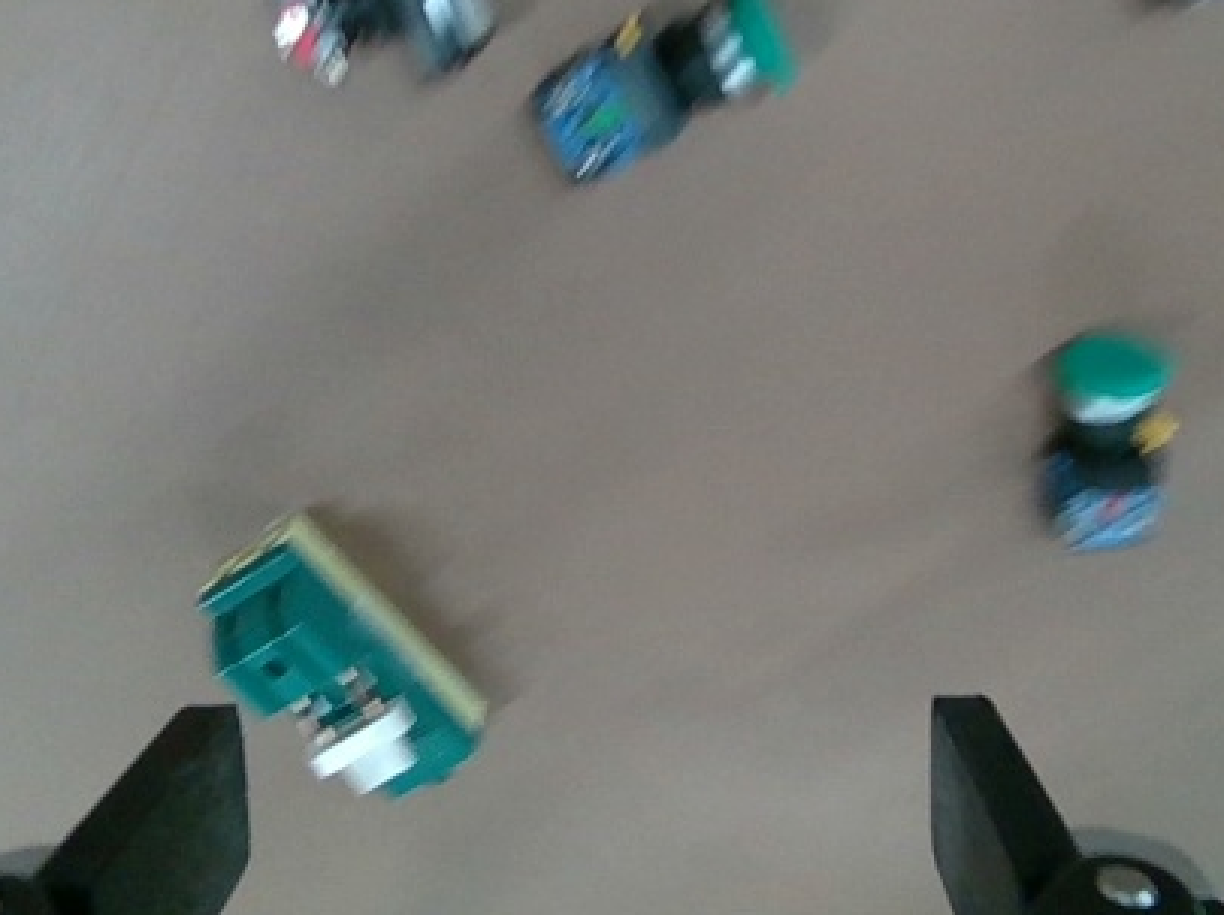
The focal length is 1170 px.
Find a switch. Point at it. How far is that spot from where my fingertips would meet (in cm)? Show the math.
Where the fingertips would meet: pixel (589, 720), depth ≈ 16.4 cm
Switch: pixel (333, 662), depth ≈ 42.5 cm
Forward = object depth - fingertip depth = 42.5 - 16.4 = 26.1 cm
Right of the fingertips ≈ -11.0 cm
Down from the fingertips ≈ 7.5 cm
Total distance = √(forward² + right² + down²) = √(26.1² + (-11.0)² + 7.5²) = 29.3 cm
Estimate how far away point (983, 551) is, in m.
0.47
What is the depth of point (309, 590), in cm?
43.0
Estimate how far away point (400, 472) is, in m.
0.44
